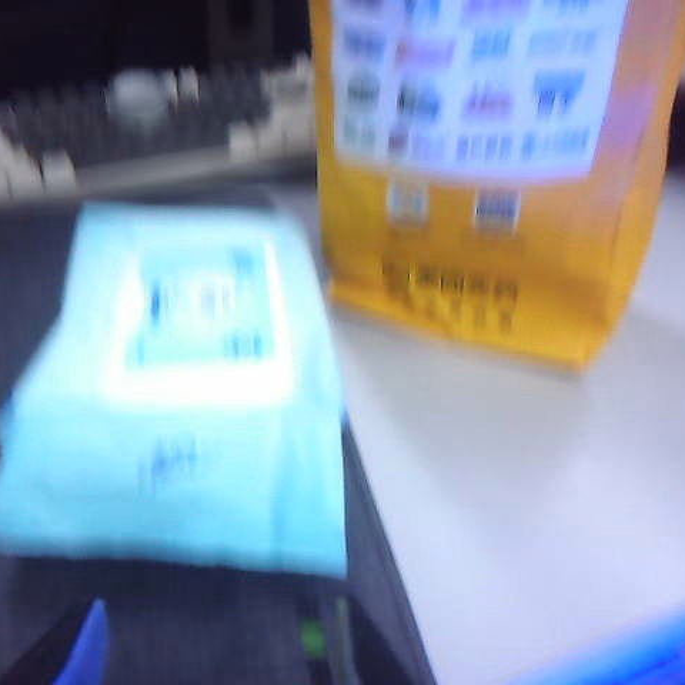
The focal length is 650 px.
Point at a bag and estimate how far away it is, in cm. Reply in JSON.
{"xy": [493, 129], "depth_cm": 27.0}
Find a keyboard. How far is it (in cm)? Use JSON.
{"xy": [144, 129], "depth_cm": 52.3}
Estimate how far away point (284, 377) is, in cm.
23.9
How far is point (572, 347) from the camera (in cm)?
33.7
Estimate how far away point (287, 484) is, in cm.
20.8
